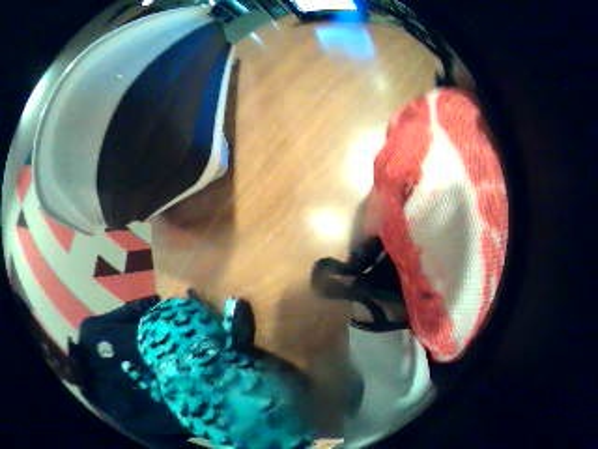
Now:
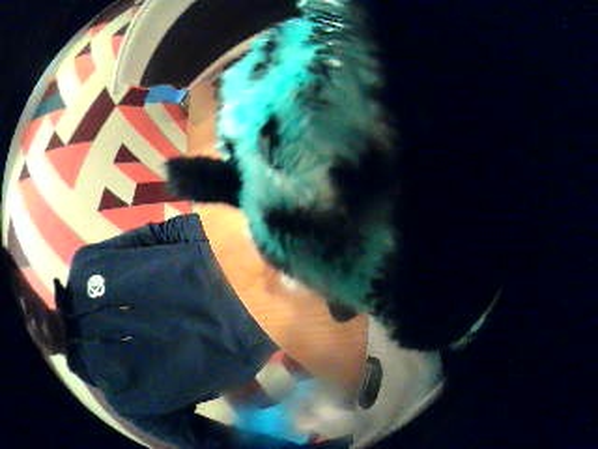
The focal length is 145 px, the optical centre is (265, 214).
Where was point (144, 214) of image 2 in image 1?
[136, 281]
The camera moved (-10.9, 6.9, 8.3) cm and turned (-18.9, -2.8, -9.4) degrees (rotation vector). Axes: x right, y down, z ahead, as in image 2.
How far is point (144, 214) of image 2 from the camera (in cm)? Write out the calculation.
In image 1: (136, 281)
Lens distortion: too large to triangulate
Estimated depth ~ 93.0 cm
